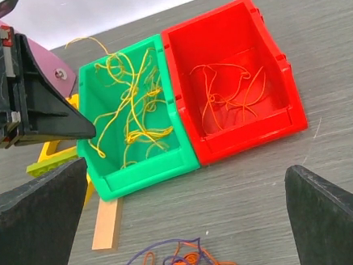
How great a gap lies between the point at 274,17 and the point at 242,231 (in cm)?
31.7

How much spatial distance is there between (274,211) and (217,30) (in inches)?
9.34

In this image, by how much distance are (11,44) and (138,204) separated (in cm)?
21.7

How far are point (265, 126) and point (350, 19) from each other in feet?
0.696

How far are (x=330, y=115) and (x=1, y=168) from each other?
476 mm

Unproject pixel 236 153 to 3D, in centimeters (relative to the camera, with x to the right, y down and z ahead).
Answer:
(6.5, 2.2, 37.4)

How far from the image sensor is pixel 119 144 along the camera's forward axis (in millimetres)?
472

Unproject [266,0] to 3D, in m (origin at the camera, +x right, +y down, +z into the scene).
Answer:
(0.139, -0.203, 0.529)

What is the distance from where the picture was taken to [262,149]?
390mm

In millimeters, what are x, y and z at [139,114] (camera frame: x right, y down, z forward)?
(-51, -25, 486)

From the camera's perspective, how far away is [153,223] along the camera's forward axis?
0.393m

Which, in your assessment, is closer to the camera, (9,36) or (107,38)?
(9,36)

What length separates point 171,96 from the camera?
380 mm

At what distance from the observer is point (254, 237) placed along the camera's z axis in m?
0.341

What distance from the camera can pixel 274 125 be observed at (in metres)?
0.360

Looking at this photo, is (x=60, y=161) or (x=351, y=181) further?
(x=60, y=161)

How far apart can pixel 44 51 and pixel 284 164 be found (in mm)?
403

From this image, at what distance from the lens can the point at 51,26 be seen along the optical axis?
67.6 cm

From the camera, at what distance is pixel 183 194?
0.397 metres

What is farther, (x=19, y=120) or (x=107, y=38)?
(x=107, y=38)

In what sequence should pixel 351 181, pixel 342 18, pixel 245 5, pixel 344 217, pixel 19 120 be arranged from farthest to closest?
pixel 342 18
pixel 245 5
pixel 351 181
pixel 19 120
pixel 344 217

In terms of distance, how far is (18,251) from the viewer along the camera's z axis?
9.5cm

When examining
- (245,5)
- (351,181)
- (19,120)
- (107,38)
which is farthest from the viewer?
(107,38)
